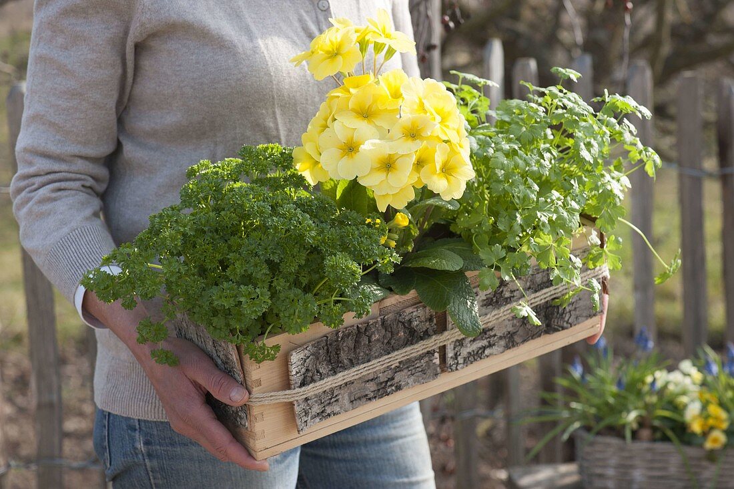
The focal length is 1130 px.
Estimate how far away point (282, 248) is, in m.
1.04
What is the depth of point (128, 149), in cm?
121.3
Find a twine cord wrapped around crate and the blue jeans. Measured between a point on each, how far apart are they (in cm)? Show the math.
Twine cord wrapped around crate: at (411, 351), depth ≈ 112.9 cm
Blue jeans: at (293, 467), depth ≈ 126.6 cm
Difference in the image plane ≈ 19.1 cm
Depth difference = 126.6 - 112.9 = 13.7 cm
Distance = √(difference in the image plane² + depth difference²) = √(19.1² + 13.7²) = 23.5 cm
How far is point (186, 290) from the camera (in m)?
1.04
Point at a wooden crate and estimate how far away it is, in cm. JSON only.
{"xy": [396, 374], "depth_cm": 113.8}
